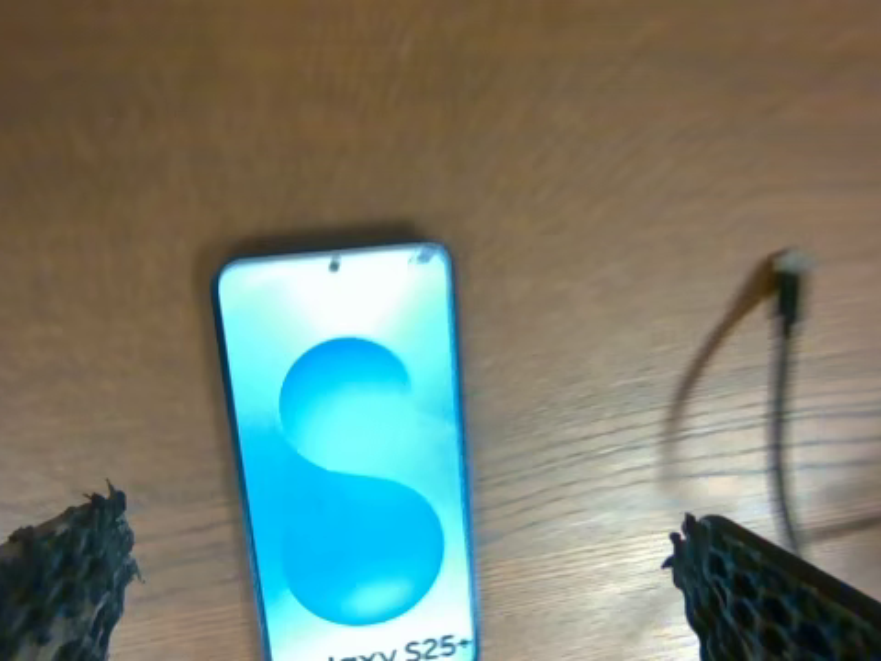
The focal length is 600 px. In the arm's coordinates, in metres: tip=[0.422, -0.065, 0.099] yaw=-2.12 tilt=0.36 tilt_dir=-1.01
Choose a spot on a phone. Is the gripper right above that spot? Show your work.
Phone: at (334, 318)
Going straight down, the gripper lands at: (361, 395)
Gap right in the picture ≈ -0.008 m
Gap up in the picture ≈ 0.024 m
Picture right, in the arm's axes = (cos(yaw), sin(yaw)) = (cos(-2.12), sin(-2.12)) = (-0.522, -0.853)
Picture up, in the arm's axes = (-sin(yaw), cos(yaw)) = (0.853, -0.522)
Move = gap right · picture right + gap up · picture up = -0.008 · (-0.522, -0.853) + 0.024 · (0.853, -0.522) = (0.025, -0.006) m
New position = tip + move = (0.422, -0.065) + (0.025, -0.006) = (0.447, -0.071) m
Length of the move = √(0.025² + (-0.006)²) = 0.026 m
Lined up (within 0.02 m)? 0.026 ≥ 0.02, so no
